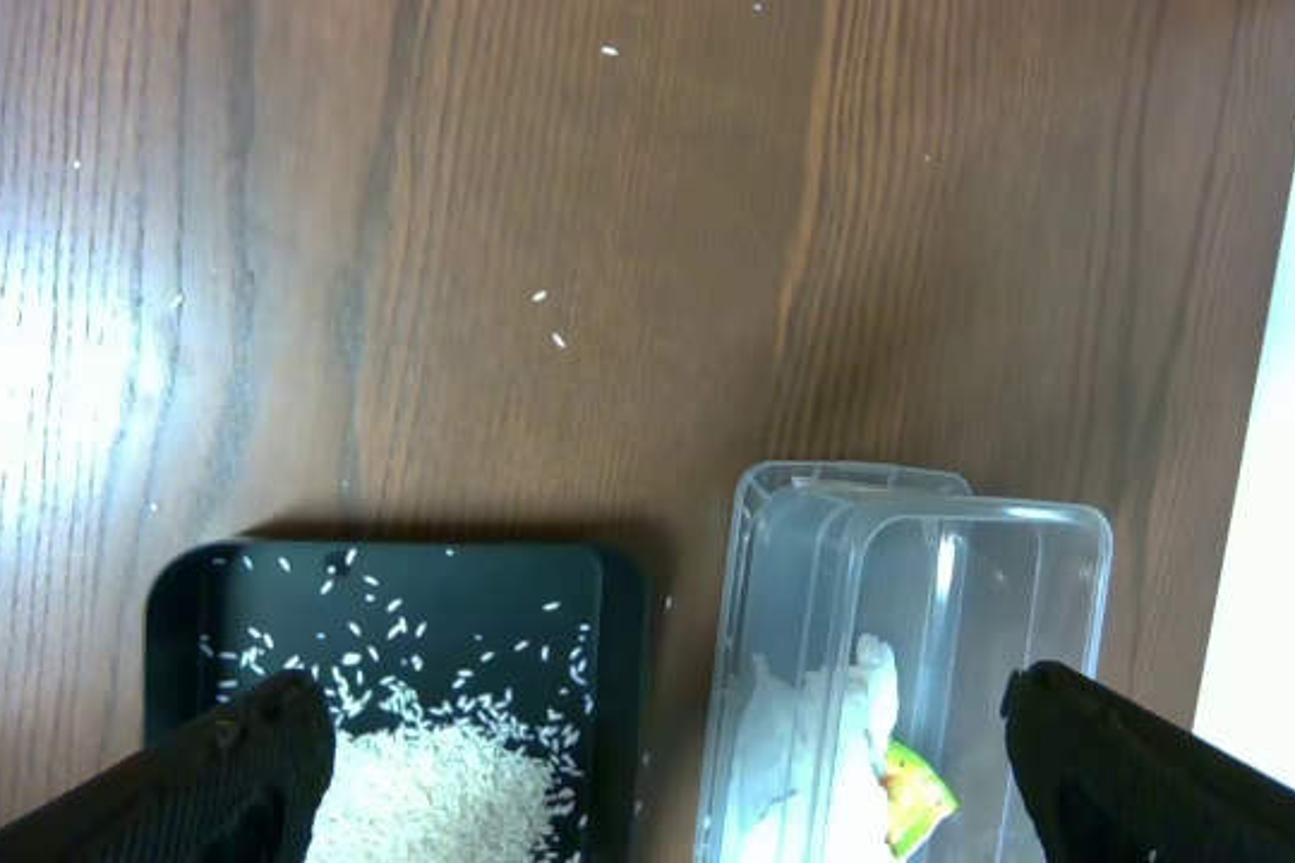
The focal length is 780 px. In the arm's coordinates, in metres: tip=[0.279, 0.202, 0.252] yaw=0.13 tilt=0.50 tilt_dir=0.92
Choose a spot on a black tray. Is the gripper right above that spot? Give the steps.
Black tray: pixel (473, 588)
Going straight down, the gripper lands at: (446, 446)
Offset right in the picture ≈ 0.010 m
Offset up in the picture ≈ -0.064 m
Picture right, in the arm's axes = (cos(yaw), sin(yaw)) = (cos(0.13), sin(0.13)) = (0.992, 0.130)
Picture up, in the arm's axes = (-sin(yaw), cos(yaw)) = (-0.130, 0.992)
Move = offset right * picture right + offset up * picture up = 0.010 * (0.992, 0.130) + (-0.064) * (-0.130, 0.992) = (0.018, -0.062) m
New position = tip + move = (0.279, 0.202) + (0.018, -0.062) = (0.297, 0.140) m
Length of the move = sqrt(0.018^2 + (-0.062)^2) = 0.065 m
Lined up (within 0.02 m)? 0.065 >= 0.02, so no
